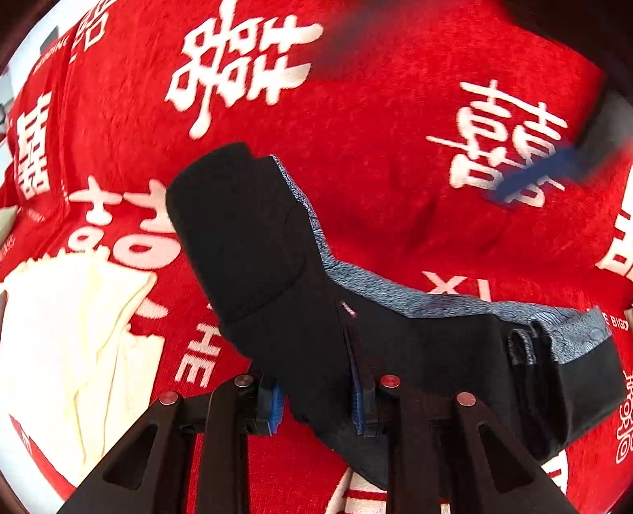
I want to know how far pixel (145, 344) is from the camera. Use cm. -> 20.0 centimeters.
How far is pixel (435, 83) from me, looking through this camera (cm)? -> 20.2 centimeters.
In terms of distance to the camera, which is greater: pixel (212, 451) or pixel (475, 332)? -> Pixel (475, 332).
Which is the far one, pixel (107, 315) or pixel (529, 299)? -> Pixel (529, 299).
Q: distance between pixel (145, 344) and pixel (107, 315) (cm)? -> 7.3 centimeters.
